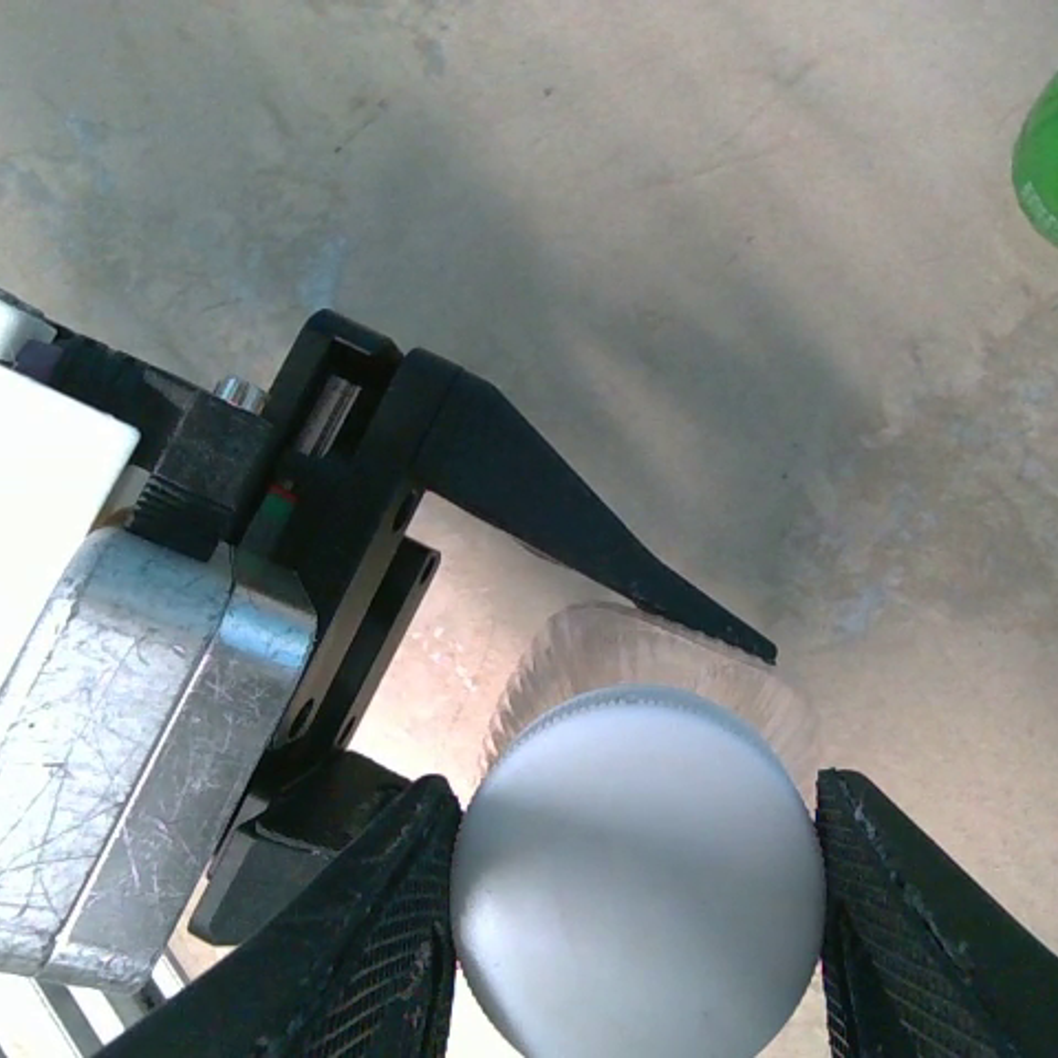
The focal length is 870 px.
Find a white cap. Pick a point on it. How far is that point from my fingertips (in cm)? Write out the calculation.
Where the fingertips would meet: at (639, 818), depth ≈ 9.6 cm
White cap: at (638, 887), depth ≈ 8.7 cm
Ahead = object depth - fingertip depth = 8.7 - 9.6 = -0.9 cm
Right of the fingertips ≈ 0.0 cm
Down from the fingertips ≈ 0.4 cm
Straight-line distance = √(ahead² + right² + down²) = √((-0.9)² + 0.0² + 0.4²) = 1.0 cm
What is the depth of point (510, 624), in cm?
29.9
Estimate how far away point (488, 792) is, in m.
0.090
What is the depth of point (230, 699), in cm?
8.2
